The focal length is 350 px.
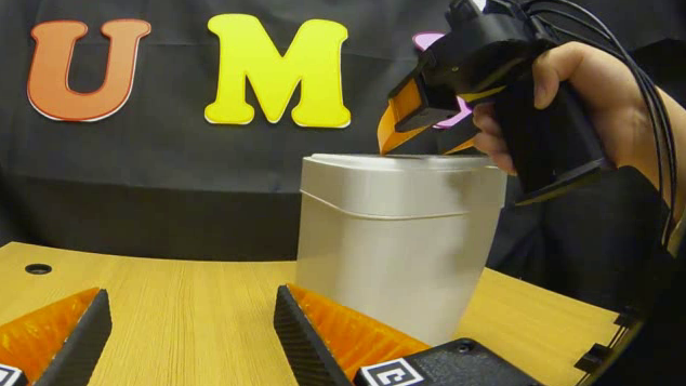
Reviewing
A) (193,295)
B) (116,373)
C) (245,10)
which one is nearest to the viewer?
(116,373)

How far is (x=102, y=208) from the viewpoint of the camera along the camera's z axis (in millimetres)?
600

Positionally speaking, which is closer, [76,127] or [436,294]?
[436,294]

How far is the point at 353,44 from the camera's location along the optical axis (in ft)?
2.609

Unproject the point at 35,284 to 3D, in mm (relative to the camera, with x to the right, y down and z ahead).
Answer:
(-455, 194, 369)

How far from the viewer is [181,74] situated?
25.43 inches

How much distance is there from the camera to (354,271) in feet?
0.965

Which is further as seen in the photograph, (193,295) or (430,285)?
(193,295)

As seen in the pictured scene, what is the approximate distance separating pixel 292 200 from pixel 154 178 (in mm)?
300

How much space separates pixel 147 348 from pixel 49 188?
0.520m

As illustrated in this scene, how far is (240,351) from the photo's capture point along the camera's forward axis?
368mm

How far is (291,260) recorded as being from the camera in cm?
75.7

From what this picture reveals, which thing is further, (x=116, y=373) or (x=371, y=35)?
(x=371, y=35)

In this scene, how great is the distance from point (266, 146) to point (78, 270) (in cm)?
48.0

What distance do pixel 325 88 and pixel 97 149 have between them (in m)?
0.539

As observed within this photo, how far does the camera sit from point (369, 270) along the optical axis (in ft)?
0.963

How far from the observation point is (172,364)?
1.011 feet

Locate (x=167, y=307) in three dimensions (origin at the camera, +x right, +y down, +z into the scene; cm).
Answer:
(-23.8, 20.2, 43.8)

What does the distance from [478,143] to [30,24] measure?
3.226 ft

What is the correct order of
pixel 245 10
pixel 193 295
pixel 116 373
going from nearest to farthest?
pixel 116 373
pixel 193 295
pixel 245 10

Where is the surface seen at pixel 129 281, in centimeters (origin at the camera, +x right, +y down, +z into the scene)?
(-34.4, 18.7, 49.1)

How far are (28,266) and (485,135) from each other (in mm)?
720

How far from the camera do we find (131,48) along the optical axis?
0.599m
